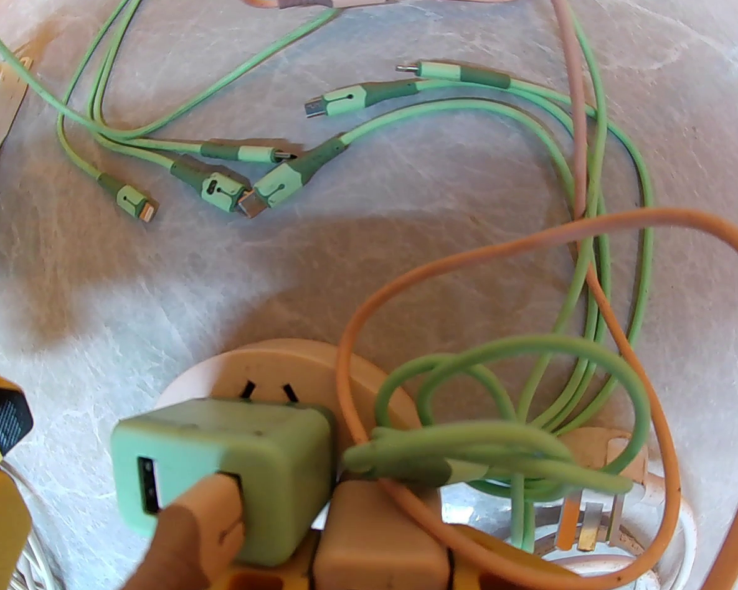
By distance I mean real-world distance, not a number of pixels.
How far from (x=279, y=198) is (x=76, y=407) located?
0.445 feet

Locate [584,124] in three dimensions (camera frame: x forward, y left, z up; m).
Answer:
(0.128, -0.079, 0.064)

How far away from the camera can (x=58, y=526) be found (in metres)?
0.156

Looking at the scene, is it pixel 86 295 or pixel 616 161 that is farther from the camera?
pixel 86 295

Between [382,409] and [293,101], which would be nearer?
[382,409]

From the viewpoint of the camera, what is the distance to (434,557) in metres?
0.060

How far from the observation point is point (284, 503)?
6.3 centimetres

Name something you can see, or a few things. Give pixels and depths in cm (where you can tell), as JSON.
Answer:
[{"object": "green cube plug", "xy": [229, 469], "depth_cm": 6.4}, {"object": "pink cable", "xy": [649, 218]}, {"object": "pink cube plug", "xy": [377, 536], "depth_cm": 6.5}]

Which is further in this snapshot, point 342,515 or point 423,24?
point 423,24

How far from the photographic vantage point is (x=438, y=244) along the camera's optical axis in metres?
0.134

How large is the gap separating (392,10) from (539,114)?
0.233 feet

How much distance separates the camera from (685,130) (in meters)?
0.123

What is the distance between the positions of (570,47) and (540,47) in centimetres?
1.4

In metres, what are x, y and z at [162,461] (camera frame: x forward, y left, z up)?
(0.065, 0.038, -0.030)

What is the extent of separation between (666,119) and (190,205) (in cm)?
19.3

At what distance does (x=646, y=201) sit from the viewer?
0.411 feet

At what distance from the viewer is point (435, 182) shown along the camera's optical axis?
0.134 m

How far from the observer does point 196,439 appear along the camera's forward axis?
6.6cm
